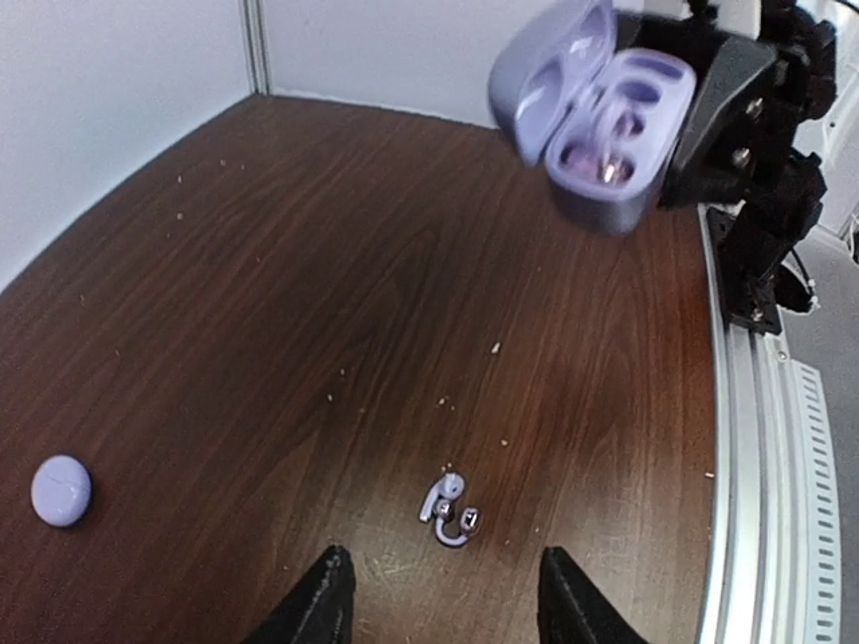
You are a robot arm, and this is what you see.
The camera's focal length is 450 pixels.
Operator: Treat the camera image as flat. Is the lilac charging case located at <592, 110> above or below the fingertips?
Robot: above
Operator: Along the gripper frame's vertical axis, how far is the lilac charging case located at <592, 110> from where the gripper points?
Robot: 0.097 m up
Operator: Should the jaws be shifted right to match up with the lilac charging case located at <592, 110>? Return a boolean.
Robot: true
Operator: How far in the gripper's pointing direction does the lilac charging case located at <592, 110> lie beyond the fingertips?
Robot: 0.051 m
